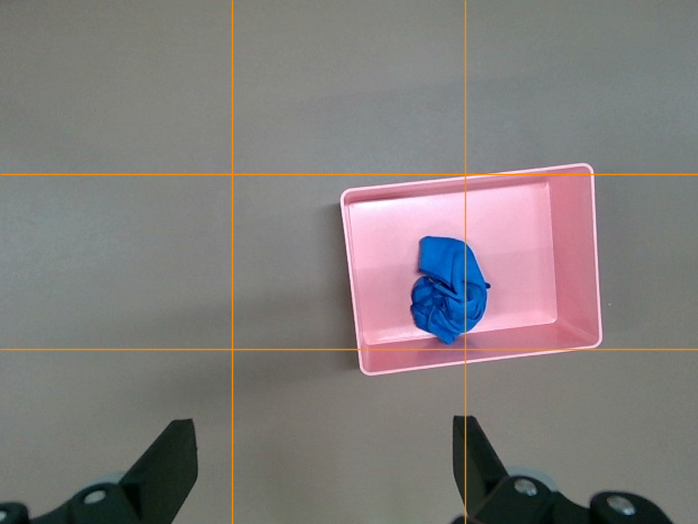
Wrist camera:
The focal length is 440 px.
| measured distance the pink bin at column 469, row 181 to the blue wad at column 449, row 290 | 15.1 cm |
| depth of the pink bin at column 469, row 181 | 55.8 cm |
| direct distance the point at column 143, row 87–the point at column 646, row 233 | 76.7 cm |
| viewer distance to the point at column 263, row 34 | 61.0 cm |
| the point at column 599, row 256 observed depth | 64.7 cm |
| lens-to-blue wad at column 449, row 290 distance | 60.3 cm |
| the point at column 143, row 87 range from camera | 61.5 cm |
